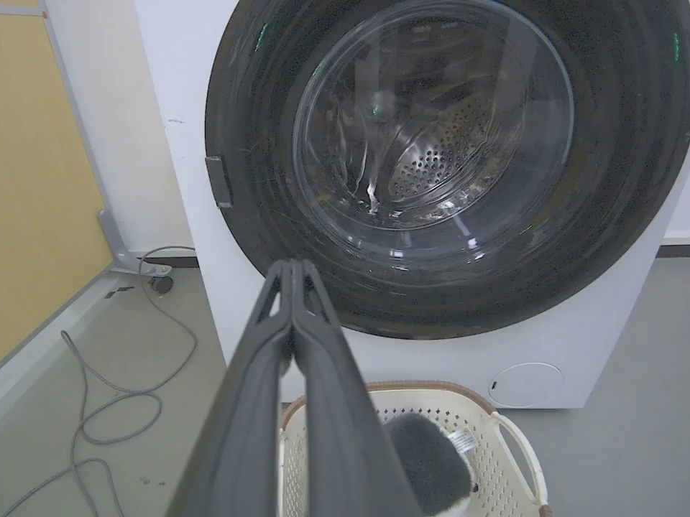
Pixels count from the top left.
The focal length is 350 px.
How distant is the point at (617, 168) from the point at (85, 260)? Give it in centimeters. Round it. 119 cm
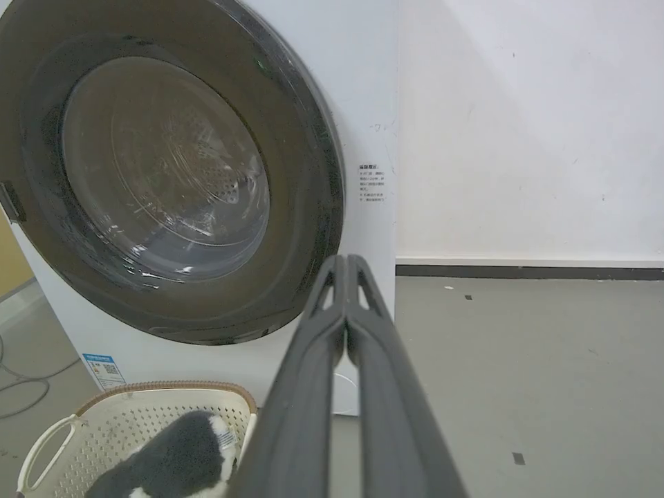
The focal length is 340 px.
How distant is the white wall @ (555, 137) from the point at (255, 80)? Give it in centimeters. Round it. 81 cm
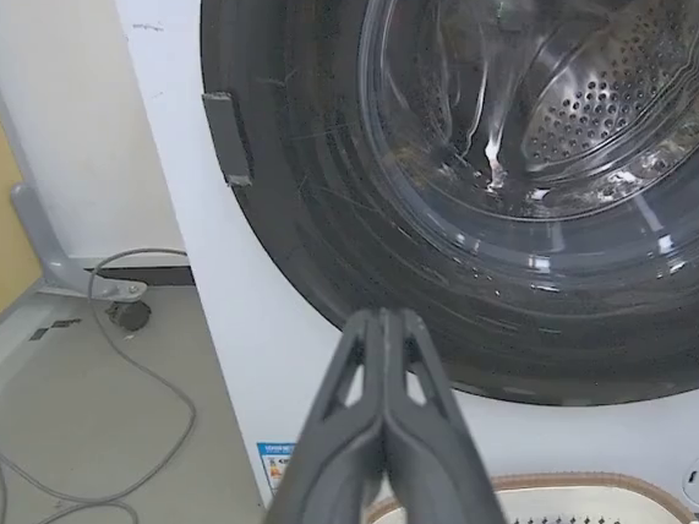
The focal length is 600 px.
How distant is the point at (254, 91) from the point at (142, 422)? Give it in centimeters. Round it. 66 cm
